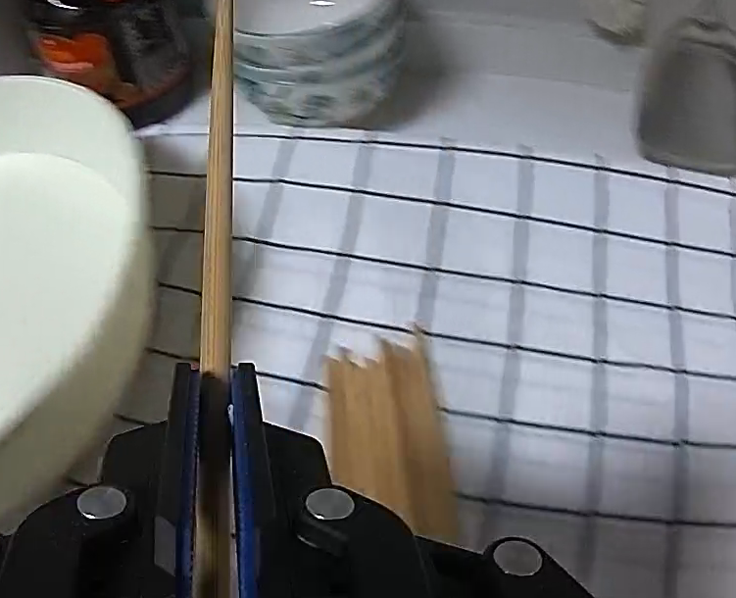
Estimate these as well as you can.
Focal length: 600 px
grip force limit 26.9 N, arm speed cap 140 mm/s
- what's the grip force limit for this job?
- The grip force limit is 26.9 N.
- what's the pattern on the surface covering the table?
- It's white with a grid of thin black lines crossing wider grey stripes.
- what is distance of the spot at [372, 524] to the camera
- Approx. 0.078 m
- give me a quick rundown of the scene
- A black gripper is holding a thin wooden stick upright in the frame over a white checked cloth. More wooden sticks lie to its right, with a big pale round container on the left. Stacked patterned bowls, a dark jar with an orange label and a grey object sit towards the back.
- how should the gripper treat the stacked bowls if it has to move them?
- gently, keeping the stack upright
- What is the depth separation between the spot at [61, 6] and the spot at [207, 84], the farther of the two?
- Approx. 0.115 m
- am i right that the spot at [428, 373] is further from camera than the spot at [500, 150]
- No
